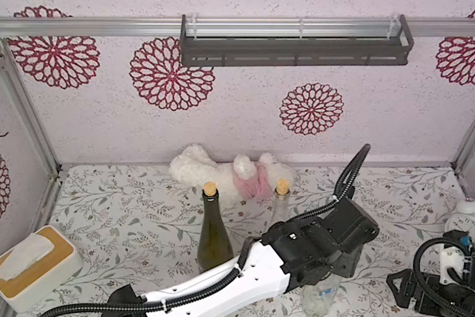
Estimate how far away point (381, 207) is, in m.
1.147
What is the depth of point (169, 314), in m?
0.482
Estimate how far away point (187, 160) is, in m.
1.076
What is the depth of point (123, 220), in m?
1.113
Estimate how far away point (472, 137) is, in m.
1.187
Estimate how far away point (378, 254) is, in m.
1.051
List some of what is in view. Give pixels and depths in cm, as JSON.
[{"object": "white plush toy pink scarf", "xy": [245, 179], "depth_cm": 105.5}, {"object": "dark green wine bottle", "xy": [212, 238], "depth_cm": 81.9}]
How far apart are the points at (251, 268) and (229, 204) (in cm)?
59.6
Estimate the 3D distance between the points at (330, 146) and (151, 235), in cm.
57.3
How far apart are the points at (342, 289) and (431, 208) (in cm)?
36.7
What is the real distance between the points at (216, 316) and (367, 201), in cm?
76.2
